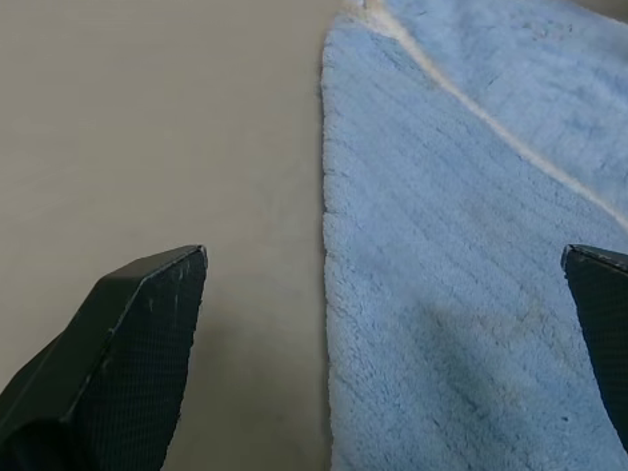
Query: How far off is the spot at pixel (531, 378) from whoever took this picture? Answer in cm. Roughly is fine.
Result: 15 cm
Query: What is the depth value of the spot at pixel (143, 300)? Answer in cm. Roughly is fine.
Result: 8 cm
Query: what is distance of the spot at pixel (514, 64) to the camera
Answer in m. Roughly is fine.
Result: 0.30 m
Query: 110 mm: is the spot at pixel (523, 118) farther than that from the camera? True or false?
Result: true
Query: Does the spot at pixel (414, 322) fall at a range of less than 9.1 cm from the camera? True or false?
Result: false
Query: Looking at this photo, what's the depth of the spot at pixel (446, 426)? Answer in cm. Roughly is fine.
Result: 14 cm
